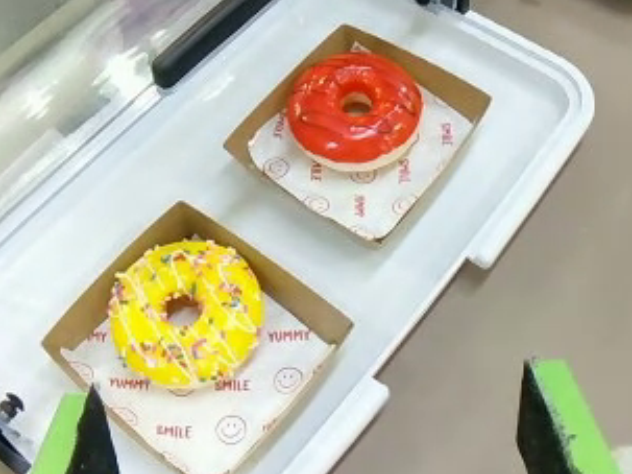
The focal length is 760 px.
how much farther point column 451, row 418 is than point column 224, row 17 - 11.0 centimetres.
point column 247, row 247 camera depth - 45.9 centimetres.
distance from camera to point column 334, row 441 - 41.1 centimetres.
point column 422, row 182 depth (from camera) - 51.1 centimetres.
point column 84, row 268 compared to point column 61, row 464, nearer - Point column 61, row 464.
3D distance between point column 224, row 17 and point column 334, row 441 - 23.3 centimetres.
